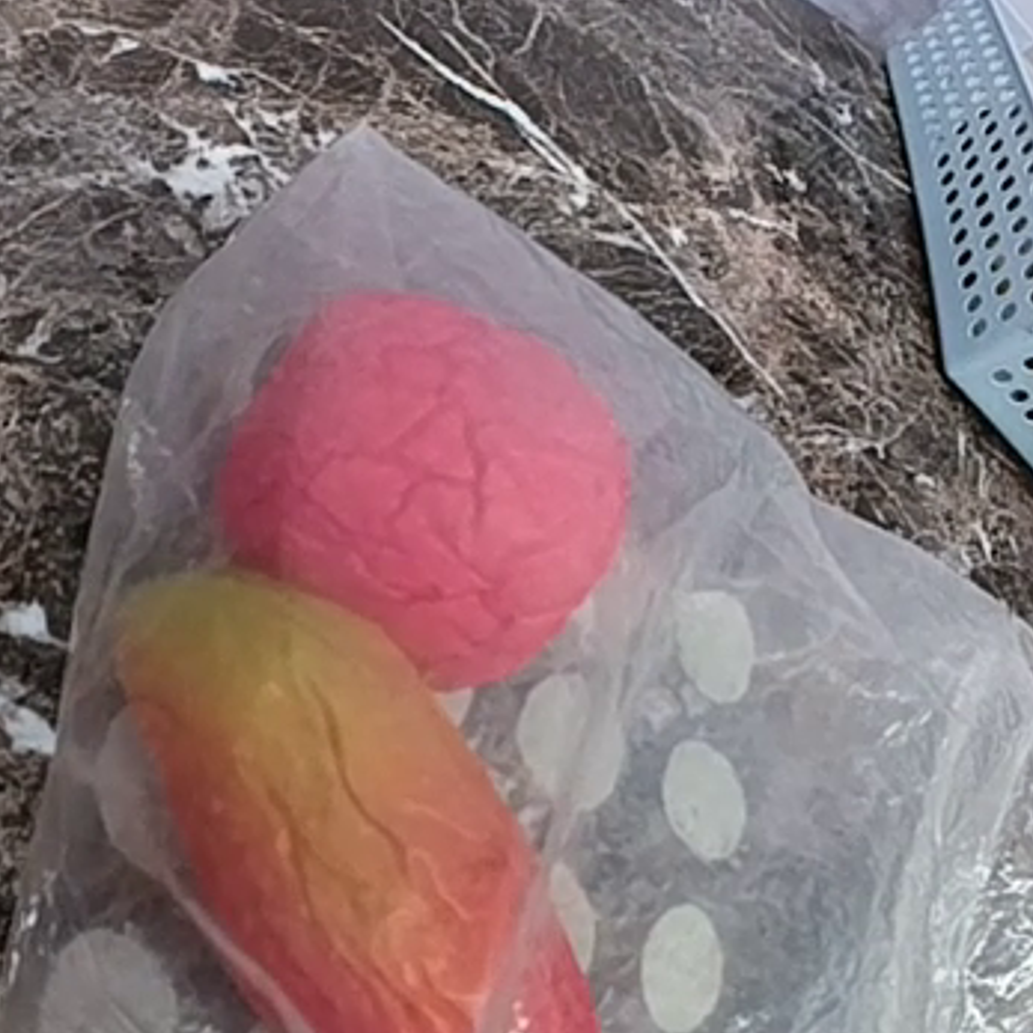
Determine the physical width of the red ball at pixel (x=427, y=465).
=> approximately 2.6 in
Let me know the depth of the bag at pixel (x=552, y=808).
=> approximately 8.4 in
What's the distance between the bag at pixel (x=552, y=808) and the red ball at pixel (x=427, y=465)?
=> approximately 3.5 in
